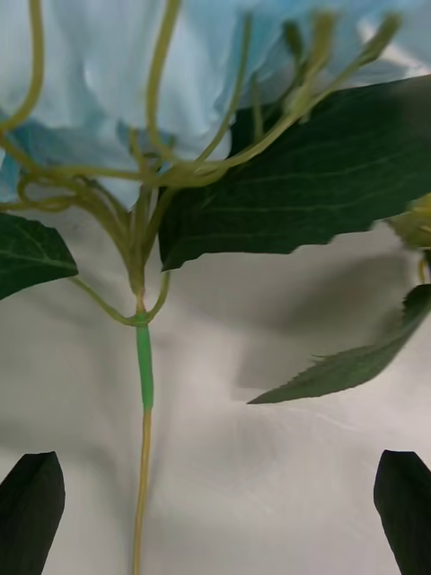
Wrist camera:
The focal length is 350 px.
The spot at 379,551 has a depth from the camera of 14.6 cm.
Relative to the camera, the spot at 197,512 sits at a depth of 14.2 cm.
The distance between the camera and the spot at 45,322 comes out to 13.1 cm.
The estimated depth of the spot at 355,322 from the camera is 13.2 cm.
